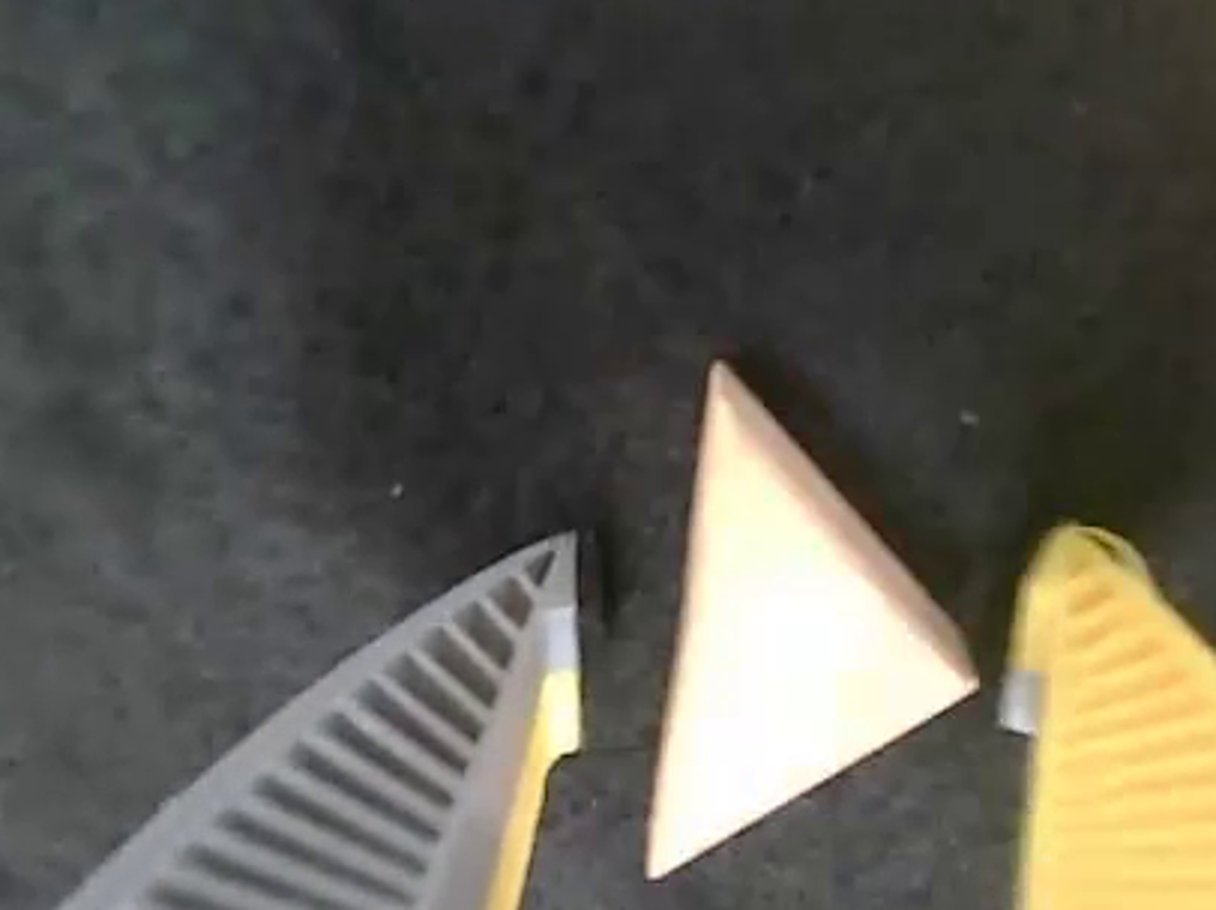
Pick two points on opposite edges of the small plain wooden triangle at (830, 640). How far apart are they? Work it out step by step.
Real size: about 2.4 cm
Edge pixels: (681, 620), (972, 659)
Apparent size = sqrt((972 - 681)^2 + (659 - 620)^2) = 294 px
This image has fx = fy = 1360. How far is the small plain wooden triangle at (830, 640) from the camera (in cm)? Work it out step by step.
Distance from the camera = focal length * real size / apparent size = 1360 * 2.4 / 294 = 11.1 cm
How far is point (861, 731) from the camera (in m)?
0.11
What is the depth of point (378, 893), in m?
0.08
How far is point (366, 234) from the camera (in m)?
0.10
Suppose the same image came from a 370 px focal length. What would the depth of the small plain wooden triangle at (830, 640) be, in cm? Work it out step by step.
Distance from the camera = focal length * real size / apparent size = 370 * 2.4 / 294 = 3.0 cm
